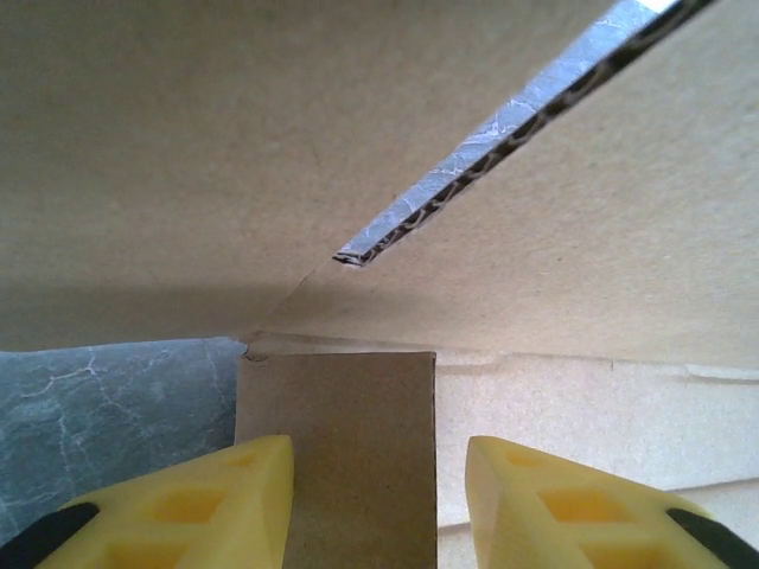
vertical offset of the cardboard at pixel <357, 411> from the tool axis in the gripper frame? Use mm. Up by 12 millimetres.
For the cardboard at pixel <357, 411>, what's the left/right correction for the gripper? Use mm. Left by 4 millimetres.
